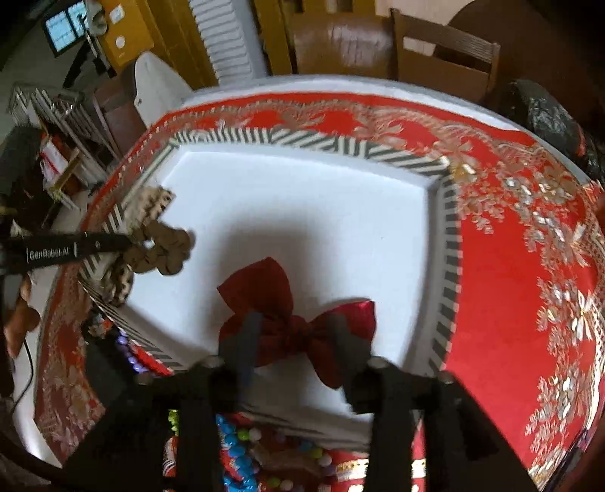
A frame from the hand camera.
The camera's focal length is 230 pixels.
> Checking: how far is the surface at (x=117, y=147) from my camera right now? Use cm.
77.1 cm.
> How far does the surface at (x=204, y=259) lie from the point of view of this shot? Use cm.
19.6 cm.
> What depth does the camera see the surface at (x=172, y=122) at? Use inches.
14.2 in.
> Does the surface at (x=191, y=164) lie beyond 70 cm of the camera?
No.
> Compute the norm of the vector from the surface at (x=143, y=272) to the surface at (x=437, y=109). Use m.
0.472 m.
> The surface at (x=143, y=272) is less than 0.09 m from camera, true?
No.
